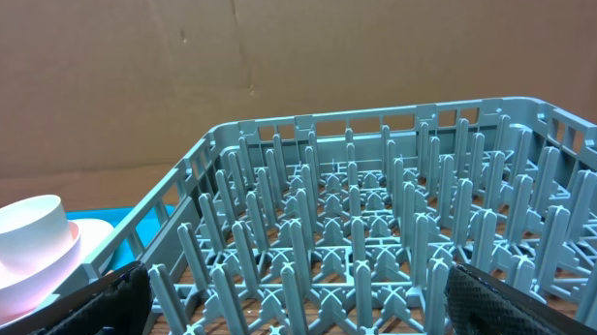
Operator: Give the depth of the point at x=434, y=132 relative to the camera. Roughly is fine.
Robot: 0.48 metres
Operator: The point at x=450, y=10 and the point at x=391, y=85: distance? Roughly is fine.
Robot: 0.15 metres
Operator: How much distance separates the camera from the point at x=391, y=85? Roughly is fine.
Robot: 0.56 metres
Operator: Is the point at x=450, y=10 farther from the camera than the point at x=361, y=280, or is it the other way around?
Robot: the point at x=450, y=10
